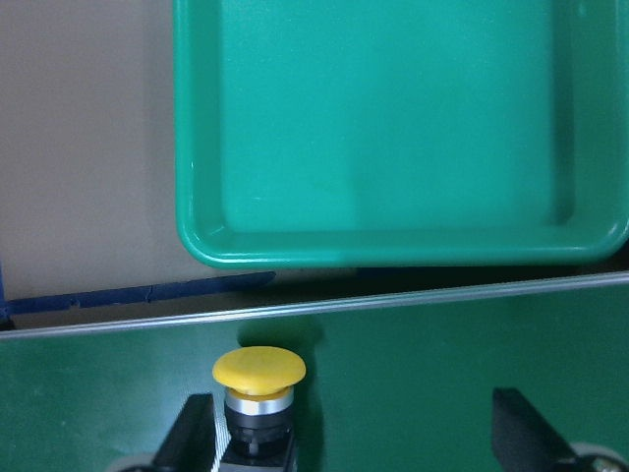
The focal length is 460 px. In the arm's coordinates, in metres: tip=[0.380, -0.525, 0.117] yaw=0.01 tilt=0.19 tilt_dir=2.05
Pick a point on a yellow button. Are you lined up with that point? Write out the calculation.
Yellow button: pixel (257, 371)
Where the gripper would land: (352, 366)
Offset right in the picture ≈ -0.042 m
Offset up in the picture ≈ 0.000 m
Picture right, in the arm's axes = (cos(yaw), sin(yaw)) = (cos(0.01), sin(0.01)) = (1.000, 0.010)
Picture up, in the arm's axes = (-sin(yaw), cos(yaw)) = (-0.010, 1.000)
Move = offset right × picture right + offset up × picture up = -0.042 × (1.000, 0.010) + 0.000 × (-0.010, 1.000) = (-0.042, 0.000) m
Target = tip + move = (0.380, -0.525) + (-0.042, 0.000) = (0.338, -0.525) m
Length of the move = √((-0.042)² + 0.000²) = 0.042 m
Lined up (within 0.02 m)? 0.042 ≥ 0.02, so no
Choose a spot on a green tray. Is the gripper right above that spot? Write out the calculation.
Green tray: pixel (366, 132)
Where the gripper would land: (352, 366)
Offset right in the picture ≈ 0.010 m
Offset up in the picture ≈ 0.126 m
Picture right, in the arm's axes = (cos(yaw), sin(yaw)) = (cos(0.01), sin(0.01)) = (1.000, 0.010)
Picture up, in the arm's axes = (-sin(yaw), cos(yaw)) = (-0.010, 1.000)
Move = offset right × picture right + offset up × picture up = 0.010 × (1.000, 0.010) + 0.126 × (-0.010, 1.000) = (0.009, 0.126) m
Target = tip + move = (0.380, -0.525) + (0.009, 0.126) = (0.389, -0.399) m
Length of the move = √(0.009² + 0.126²) = 0.126 m
Lined up (within 0.02 m)? 0.126 ≥ 0.02, so no
